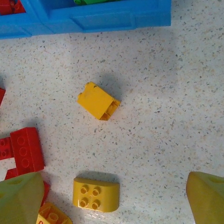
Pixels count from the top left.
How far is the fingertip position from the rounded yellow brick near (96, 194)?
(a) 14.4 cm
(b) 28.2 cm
(a) 14.4 cm
